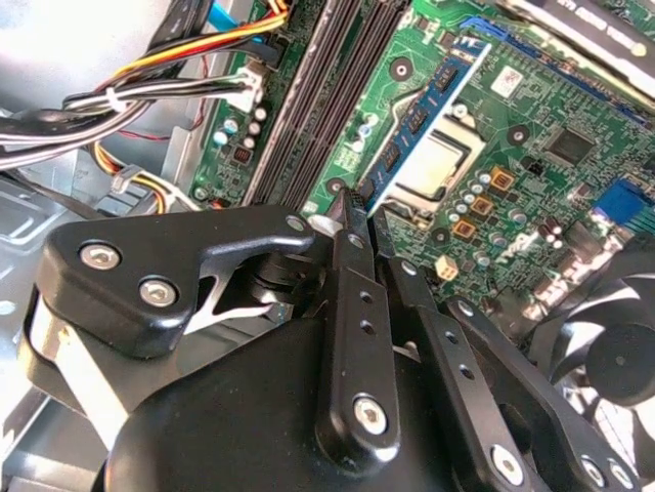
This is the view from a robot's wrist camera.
Need depth of the processor socket seen at column 435, row 165 from the camera.
23.0 cm or so.
Which one's nearer, the fan seen at column 614, row 359 or point column 259, row 158?
Closer: the fan seen at column 614, row 359
Depth reading at point column 153, row 125?
Looks like 24.8 cm.
Which has more distance from the camera: point column 223, row 21 or point column 47, row 361?
point column 223, row 21
Point column 591, row 174: less than 39 cm from camera?
Yes.
How much distance separates the camera from point column 84, row 458?
21.5 cm or so.
